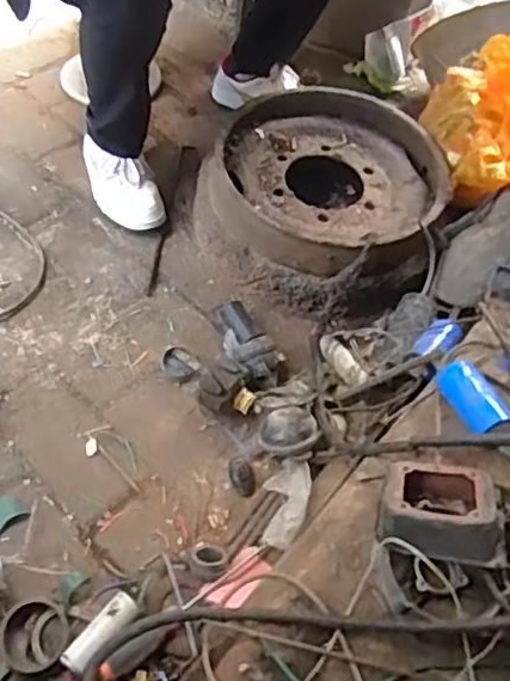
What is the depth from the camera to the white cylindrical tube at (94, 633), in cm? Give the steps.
Edges: (132, 597), (65, 668)
Real size parallel to the image plane ≈ 11.4 cm
Size in pixels = √((132 - 65)² + (668 - 597)²) = 98 px
Focal length ≈ 680 px
Distance = focal length × real size / size in pixels = 680 × 11.4 / 98 = 79.1 cm
